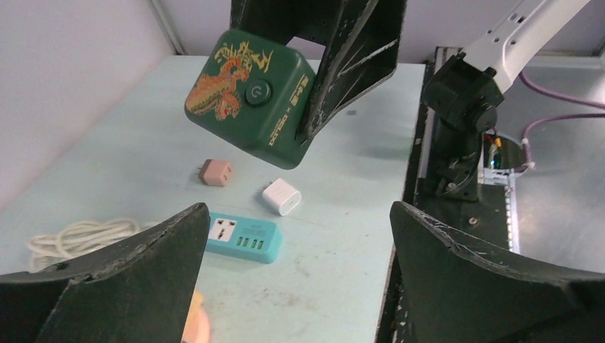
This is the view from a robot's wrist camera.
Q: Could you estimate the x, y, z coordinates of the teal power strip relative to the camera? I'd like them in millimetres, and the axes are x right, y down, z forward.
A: [-81, 91, 418]
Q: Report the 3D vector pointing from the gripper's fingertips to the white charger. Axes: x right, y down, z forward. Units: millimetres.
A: [-30, 18, 310]
